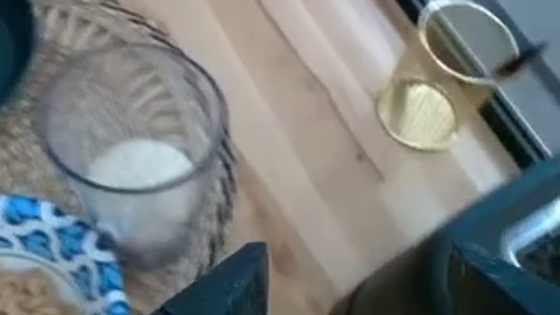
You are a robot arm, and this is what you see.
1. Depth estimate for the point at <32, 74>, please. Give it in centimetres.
~42.3 centimetres
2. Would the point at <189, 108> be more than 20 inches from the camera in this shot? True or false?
false
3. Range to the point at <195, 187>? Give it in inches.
~10.2 inches
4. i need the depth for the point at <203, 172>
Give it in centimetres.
~24.9 centimetres
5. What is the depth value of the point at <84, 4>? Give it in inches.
~18.3 inches
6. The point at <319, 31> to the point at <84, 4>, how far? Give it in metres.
~0.208 metres
